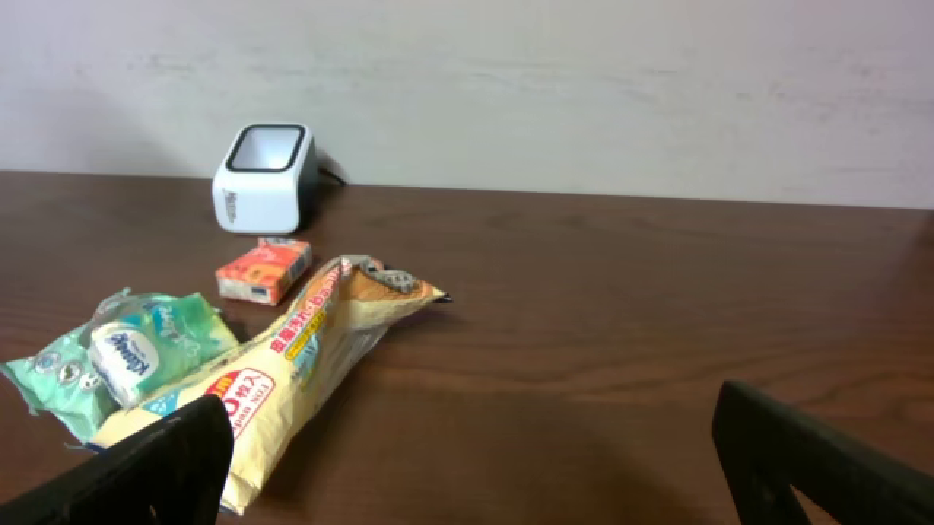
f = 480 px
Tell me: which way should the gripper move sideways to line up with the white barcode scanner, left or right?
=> Left
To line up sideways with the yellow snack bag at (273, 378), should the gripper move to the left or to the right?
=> Left
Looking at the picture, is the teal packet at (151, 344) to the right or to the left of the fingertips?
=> Left
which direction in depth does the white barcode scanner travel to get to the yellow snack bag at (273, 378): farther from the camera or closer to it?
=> Closer
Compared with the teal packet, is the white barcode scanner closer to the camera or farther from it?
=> Farther
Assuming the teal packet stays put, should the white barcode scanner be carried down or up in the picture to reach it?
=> Down
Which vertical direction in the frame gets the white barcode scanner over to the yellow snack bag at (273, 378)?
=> Down
